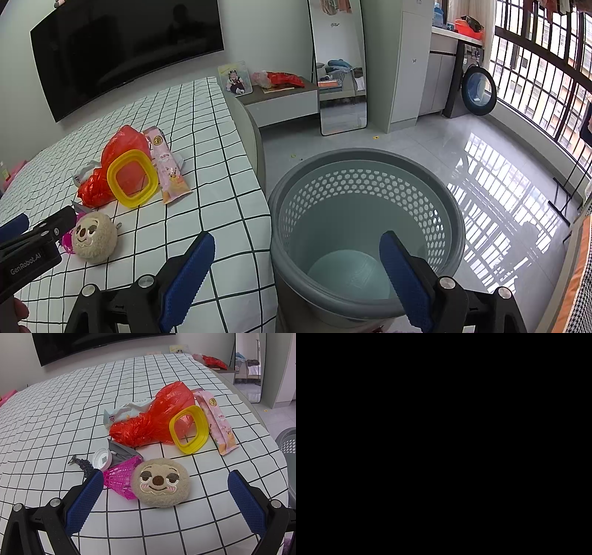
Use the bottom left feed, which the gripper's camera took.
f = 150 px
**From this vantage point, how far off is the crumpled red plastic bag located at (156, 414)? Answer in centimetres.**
24.6

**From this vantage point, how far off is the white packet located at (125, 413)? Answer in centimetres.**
27.2

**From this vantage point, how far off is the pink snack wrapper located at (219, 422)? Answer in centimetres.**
24.9

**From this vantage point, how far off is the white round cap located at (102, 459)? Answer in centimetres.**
24.4

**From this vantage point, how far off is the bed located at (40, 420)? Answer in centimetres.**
36.0

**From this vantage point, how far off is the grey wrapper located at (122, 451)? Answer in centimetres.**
23.7

